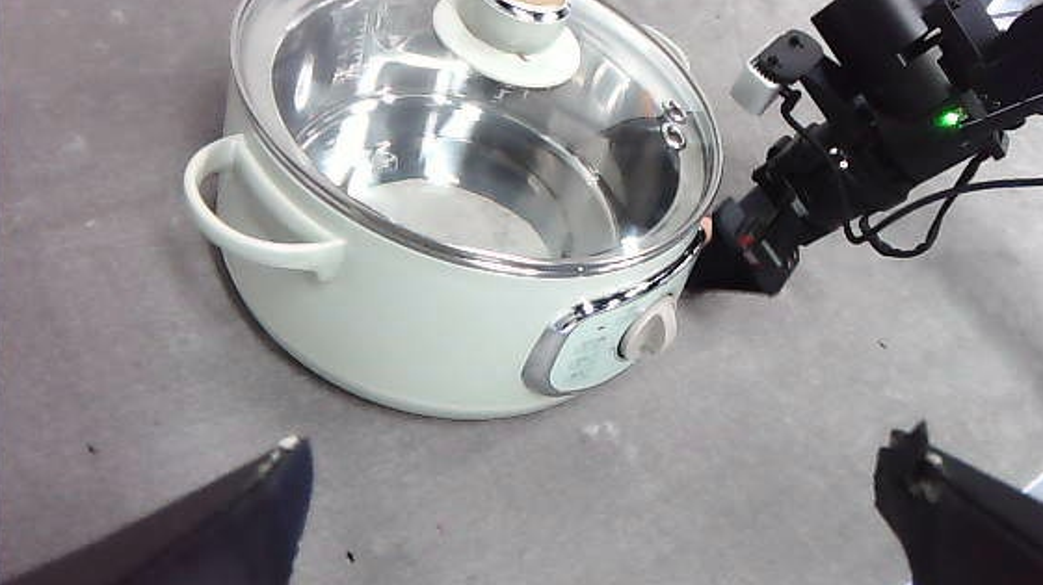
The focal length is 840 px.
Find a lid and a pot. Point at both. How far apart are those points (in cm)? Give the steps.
Lid: at (502, 67), depth: about 37.2 cm
Pot: at (456, 311), depth: about 35.8 cm
Gap across the image: about 10.9 cm
Depth gap = 37.2 - 35.8 = 1.4 cm
Distance = sqrt(gap across the image^2 + depth gap^2) = sqrt(10.9^2 + 1.4^2) = 11.0 cm
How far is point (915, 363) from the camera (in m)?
0.596
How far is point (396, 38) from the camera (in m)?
0.460
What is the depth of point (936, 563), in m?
0.116
